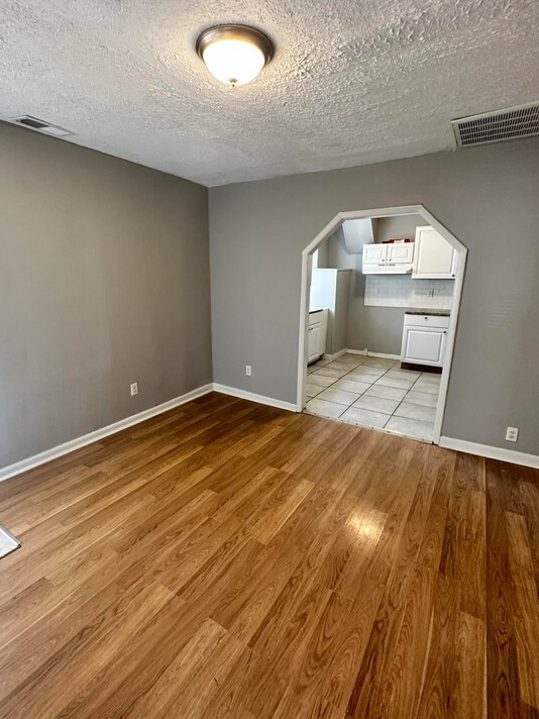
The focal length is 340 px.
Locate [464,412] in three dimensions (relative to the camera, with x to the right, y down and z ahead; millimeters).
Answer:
(1643, 445, 3025)

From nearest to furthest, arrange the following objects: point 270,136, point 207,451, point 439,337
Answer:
point 270,136, point 207,451, point 439,337

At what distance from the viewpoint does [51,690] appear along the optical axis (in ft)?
4.07

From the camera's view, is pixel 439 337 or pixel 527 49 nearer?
pixel 527 49

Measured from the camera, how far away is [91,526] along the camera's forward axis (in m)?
2.05

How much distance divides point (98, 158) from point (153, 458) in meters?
2.53

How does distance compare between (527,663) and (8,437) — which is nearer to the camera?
(527,663)

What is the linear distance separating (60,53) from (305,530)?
2.72 metres

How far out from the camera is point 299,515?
7.27 feet

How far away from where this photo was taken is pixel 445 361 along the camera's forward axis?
120 inches

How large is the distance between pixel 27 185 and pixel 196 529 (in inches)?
103

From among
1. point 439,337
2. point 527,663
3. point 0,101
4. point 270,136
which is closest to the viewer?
point 527,663

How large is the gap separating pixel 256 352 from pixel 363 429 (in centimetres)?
143

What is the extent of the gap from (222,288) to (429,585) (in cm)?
330

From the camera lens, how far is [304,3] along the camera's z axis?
1.23m

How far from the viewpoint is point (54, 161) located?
2442mm

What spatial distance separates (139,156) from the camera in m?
2.82

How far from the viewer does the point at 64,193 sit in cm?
253

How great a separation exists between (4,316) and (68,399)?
818 mm

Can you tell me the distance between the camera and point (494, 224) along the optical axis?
2661mm

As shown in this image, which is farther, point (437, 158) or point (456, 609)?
point (437, 158)

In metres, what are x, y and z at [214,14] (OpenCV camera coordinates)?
(-0.21, -1.31, 1.26)

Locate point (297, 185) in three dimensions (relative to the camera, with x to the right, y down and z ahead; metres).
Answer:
(0.26, -1.71, 3.35)
